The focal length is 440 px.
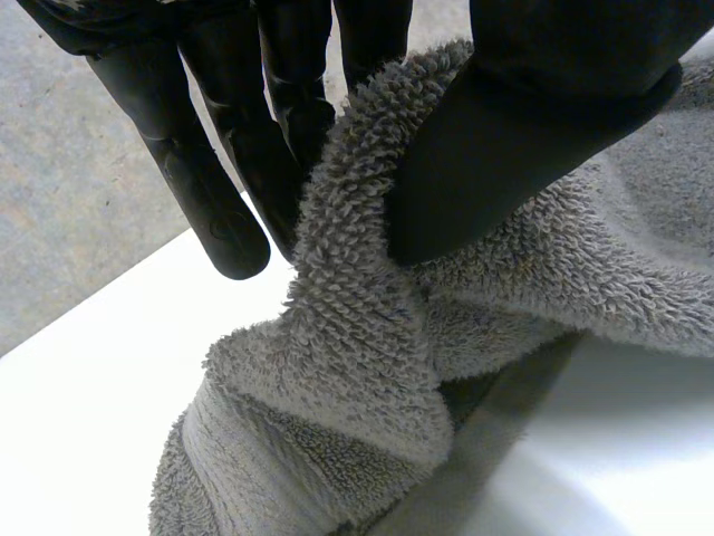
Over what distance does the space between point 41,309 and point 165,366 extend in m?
0.42

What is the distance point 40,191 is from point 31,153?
0.172 ft

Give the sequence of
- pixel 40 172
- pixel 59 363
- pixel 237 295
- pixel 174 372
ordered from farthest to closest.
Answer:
1. pixel 40 172
2. pixel 59 363
3. pixel 237 295
4. pixel 174 372

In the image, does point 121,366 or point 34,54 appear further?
point 34,54

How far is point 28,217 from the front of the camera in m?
0.62

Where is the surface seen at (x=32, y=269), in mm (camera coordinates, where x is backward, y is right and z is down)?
(-637, -478, -3)

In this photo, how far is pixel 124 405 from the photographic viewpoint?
351 mm

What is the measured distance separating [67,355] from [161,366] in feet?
0.72

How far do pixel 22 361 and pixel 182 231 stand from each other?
28.3cm

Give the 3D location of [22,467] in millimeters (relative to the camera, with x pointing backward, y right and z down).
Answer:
(-344, -265, 155)

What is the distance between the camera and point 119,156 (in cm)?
65.6

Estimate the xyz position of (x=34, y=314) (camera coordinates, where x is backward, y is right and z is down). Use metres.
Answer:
(-0.651, -0.487, 0.064)

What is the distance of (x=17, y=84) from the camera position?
1.901 ft

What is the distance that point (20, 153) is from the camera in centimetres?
59.8

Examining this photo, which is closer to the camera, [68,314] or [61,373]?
[61,373]

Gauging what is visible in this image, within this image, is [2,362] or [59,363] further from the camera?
[2,362]

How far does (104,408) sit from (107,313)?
9.58 inches

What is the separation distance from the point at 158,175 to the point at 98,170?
8.3 cm

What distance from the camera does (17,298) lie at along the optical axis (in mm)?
636

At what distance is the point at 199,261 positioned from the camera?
1.844ft

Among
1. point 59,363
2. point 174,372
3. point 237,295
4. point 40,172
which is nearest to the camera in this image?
point 174,372

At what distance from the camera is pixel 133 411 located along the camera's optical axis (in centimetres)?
33.6

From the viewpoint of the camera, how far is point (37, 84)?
0.59 meters
